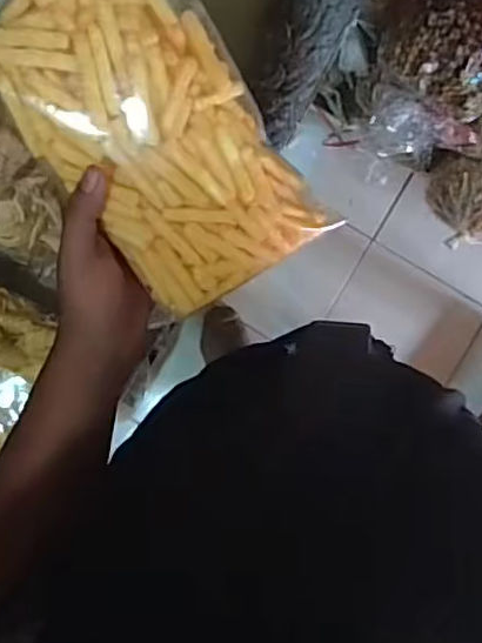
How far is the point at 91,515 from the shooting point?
579 mm

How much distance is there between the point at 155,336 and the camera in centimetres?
125.3

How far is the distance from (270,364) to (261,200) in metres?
0.20

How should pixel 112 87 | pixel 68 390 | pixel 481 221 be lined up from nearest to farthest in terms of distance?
pixel 112 87 < pixel 68 390 < pixel 481 221

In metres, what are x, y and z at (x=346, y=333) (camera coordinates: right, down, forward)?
(0.091, 0.010, 0.609)

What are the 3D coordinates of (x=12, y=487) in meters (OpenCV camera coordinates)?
(-0.155, 0.112, 0.480)

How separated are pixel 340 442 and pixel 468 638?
0.18 metres

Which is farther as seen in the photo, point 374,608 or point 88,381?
point 374,608

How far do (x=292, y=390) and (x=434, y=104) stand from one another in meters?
0.54

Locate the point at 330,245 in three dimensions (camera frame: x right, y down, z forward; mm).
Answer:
(192, -164, 1484)

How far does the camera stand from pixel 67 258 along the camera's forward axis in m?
0.44

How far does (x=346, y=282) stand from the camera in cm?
150.7

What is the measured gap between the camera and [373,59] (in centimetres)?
101.8

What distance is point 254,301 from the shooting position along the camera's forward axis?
1447 mm

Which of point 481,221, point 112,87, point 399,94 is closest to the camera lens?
point 112,87

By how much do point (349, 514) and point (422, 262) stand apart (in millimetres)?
984

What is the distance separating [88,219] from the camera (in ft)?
1.42

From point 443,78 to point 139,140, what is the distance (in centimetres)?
64.0

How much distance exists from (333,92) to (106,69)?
81.8 centimetres

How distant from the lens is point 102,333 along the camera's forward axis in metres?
0.46

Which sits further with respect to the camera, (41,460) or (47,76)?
(41,460)

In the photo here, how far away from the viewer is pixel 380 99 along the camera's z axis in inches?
39.28

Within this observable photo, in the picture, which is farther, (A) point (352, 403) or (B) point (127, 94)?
(A) point (352, 403)
